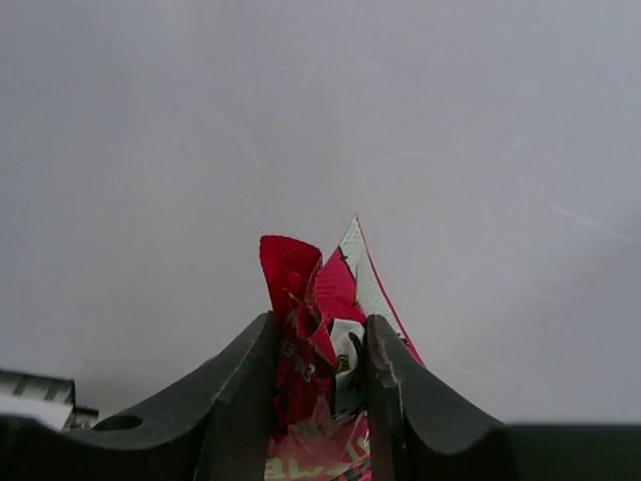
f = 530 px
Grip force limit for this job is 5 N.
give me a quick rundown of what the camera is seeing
Two dark gripper fingers are closed around a crumpled, mostly red packet with some white and printed areas. Behind it is a plain pale grey surface, and part of a black and white object shows at the lower left edge.
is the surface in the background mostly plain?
Yes, it's a mostly plain pale grey surface with a few faint marks.
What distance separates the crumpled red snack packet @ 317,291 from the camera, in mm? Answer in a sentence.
I'd estimate 135 millimeters.
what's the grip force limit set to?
The grip force limit is 5 N.
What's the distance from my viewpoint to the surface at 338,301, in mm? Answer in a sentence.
The depth is 139 millimeters.
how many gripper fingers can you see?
Two gripper fingers are visible.
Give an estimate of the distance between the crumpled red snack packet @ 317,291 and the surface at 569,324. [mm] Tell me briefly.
Around 428 millimeters.
